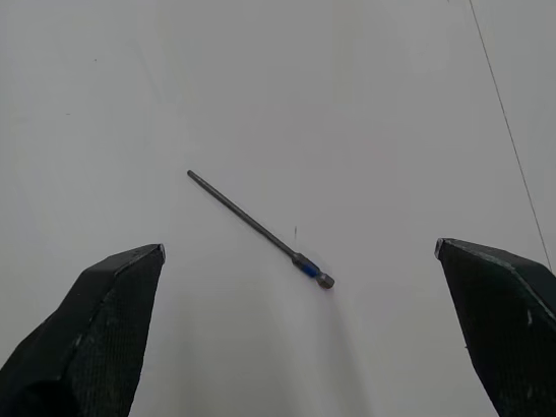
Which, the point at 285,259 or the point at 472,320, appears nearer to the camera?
the point at 472,320

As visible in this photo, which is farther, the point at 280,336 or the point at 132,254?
the point at 280,336

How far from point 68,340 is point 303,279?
15.0 centimetres

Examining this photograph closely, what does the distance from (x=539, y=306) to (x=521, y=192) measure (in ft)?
0.82

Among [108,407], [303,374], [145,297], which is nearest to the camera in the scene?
[108,407]

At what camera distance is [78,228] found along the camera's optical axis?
0.17m

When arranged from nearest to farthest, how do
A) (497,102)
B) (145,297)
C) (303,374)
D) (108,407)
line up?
(108,407)
(145,297)
(303,374)
(497,102)

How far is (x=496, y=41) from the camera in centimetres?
30.9

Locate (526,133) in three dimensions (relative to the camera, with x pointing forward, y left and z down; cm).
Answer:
(29.7, -18.1, -5.5)

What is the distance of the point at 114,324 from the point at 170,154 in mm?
135

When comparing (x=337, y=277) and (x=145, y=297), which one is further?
(x=337, y=277)

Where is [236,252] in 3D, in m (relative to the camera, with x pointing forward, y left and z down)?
(0.193, 0.020, 0.021)

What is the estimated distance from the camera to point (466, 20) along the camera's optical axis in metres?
0.30

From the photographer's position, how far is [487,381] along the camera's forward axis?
79 mm

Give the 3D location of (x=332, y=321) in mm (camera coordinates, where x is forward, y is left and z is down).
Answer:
(199, -27, 57)

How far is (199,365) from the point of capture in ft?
0.55

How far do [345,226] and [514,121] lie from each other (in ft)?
0.57

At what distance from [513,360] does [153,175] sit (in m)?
0.16

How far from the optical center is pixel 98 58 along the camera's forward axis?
0.638 feet

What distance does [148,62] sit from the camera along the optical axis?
203mm

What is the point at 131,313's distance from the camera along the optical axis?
0.256ft

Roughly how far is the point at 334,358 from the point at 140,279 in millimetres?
137

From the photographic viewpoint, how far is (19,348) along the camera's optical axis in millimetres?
59
